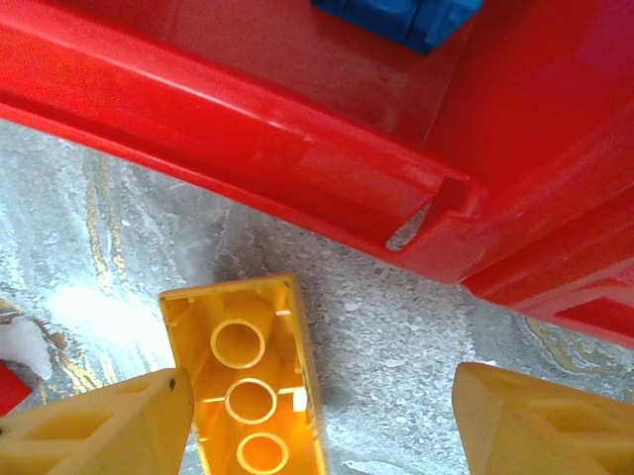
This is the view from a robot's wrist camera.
- how much farther is the upturned orange-yellow lego near (248,381) compared to the spot at pixel (504,180)
Measure in centimetres.
- The upturned orange-yellow lego near (248,381) is farther by 5 cm.
- I want to know how far the spot at pixel (94,134) is from the camera. Measure in centimetres.
- Somewhere near 7 cm.
- Work out whether the spot at pixel (161,312) or the spot at pixel (114,420) is the more distant one.
- The spot at pixel (161,312) sits farther back.
- Need the farther of the spot at pixel (407,189) and the spot at pixel (152,259) from the camera.
- The spot at pixel (152,259) is the farther one.
- The upturned orange-yellow lego near (248,381) from the spot at pixel (152,259), distance? Measure in centimetres.
- I get 4 cm.
- Distance of the spot at pixel (407,255) from the lens? Measure in centimetres.
- 7 cm.
- Distance between the spot at pixel (114,420) and the spot at pixel (407,255) please
Measure in centimetres.
- I get 6 cm.
